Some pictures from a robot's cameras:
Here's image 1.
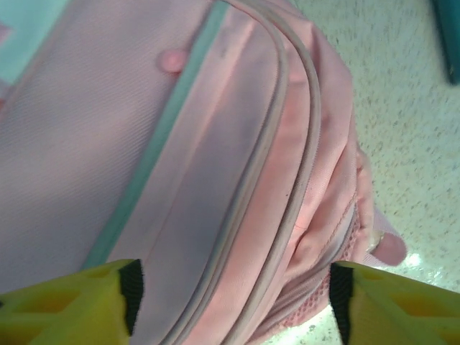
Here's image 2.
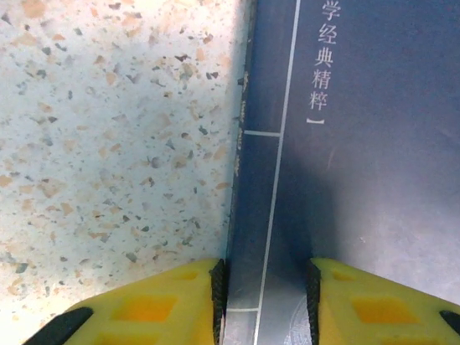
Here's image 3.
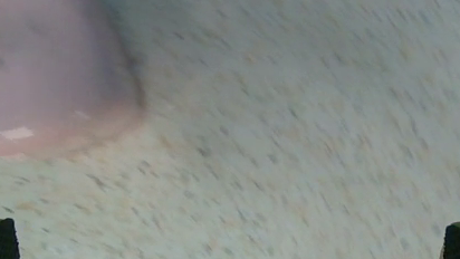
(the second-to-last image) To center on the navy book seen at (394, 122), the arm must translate right.
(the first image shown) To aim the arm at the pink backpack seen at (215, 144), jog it 1.0 cm left and 1.8 cm up.
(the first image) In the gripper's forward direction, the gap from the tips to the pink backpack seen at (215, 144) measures 7.4 cm.
